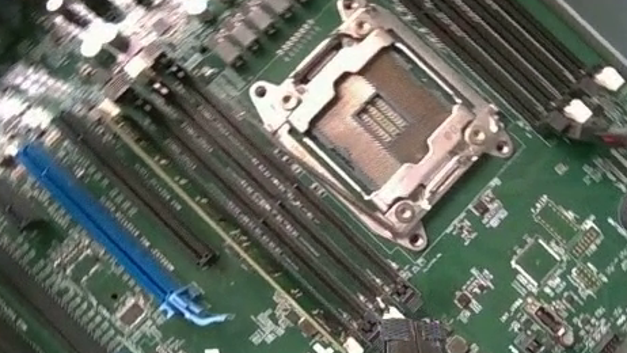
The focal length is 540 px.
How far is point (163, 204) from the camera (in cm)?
23.0
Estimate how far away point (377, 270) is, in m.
0.228
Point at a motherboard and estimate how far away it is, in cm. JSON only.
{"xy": [288, 125], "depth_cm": 23.6}
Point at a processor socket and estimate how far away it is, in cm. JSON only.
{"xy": [373, 114], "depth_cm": 23.7}
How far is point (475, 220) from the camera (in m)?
0.236
